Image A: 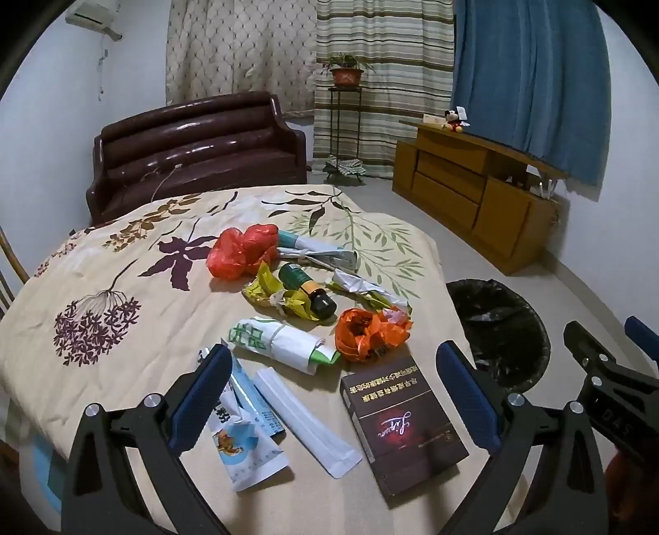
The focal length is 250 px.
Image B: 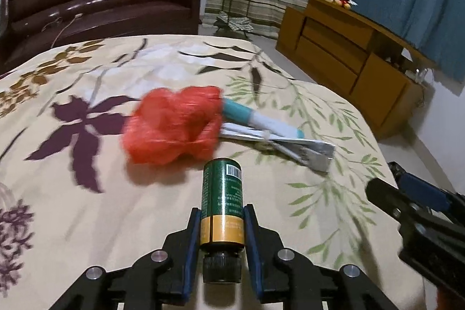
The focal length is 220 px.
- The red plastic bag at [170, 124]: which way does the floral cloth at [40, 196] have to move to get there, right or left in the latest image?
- Right
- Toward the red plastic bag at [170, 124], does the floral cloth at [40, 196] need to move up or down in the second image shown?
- Up
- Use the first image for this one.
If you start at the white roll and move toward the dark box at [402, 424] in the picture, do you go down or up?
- Down
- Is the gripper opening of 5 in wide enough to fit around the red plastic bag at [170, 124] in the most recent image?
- Yes
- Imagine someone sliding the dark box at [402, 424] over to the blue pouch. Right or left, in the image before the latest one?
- Left
